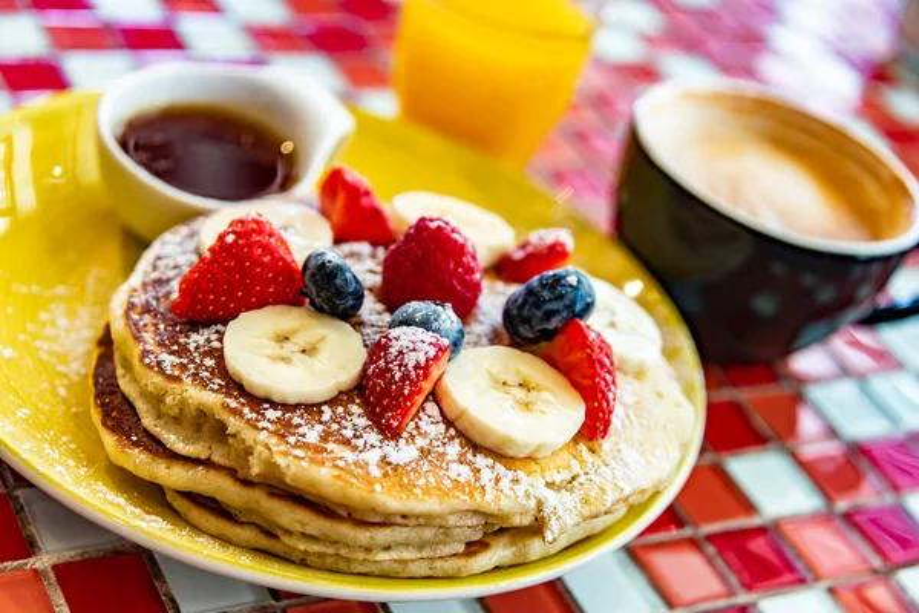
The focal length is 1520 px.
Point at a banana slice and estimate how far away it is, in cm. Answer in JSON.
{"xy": [510, 402], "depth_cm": 33.4}
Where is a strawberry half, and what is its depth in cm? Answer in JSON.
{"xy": [239, 275], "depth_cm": 33.9}
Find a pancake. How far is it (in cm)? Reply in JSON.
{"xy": [359, 446], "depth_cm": 31.7}
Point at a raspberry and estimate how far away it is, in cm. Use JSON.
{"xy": [432, 267], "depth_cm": 35.2}
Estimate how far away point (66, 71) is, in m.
0.464
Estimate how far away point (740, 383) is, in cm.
44.3
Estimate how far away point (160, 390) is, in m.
0.324
